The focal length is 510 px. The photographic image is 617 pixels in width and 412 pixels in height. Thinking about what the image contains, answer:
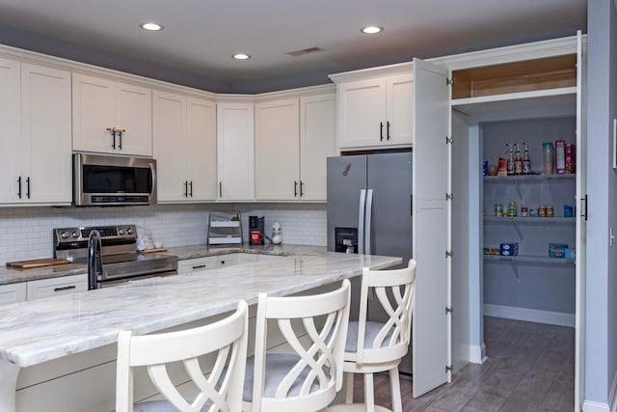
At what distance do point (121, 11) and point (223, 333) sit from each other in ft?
9.24

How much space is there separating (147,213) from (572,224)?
4.31 metres

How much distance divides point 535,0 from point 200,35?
240 cm

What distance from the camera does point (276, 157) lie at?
4.95 meters

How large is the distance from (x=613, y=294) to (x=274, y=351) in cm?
242

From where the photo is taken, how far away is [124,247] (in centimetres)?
439

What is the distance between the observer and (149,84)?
434cm

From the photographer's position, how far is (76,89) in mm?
3789

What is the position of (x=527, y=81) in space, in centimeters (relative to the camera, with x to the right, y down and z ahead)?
(169, -96, 392)

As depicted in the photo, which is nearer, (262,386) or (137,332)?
(137,332)

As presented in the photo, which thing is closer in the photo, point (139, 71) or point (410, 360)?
point (410, 360)

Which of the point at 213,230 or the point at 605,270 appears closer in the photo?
the point at 605,270

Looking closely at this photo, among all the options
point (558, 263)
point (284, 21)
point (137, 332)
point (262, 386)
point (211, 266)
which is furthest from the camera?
point (558, 263)

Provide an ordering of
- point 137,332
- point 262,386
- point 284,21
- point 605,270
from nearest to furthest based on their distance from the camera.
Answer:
point 137,332, point 262,386, point 605,270, point 284,21

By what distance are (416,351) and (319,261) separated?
1263 millimetres

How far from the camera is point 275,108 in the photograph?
195 inches

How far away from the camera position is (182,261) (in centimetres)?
427

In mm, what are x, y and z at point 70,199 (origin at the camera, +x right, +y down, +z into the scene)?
(-1762, -50, 3781)

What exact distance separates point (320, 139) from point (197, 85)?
159 centimetres

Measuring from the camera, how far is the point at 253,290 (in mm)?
1894

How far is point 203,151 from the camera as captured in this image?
485 centimetres

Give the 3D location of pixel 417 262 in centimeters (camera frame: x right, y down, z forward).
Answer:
(75, 39, 350)

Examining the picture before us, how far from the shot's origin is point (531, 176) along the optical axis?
5.37 m
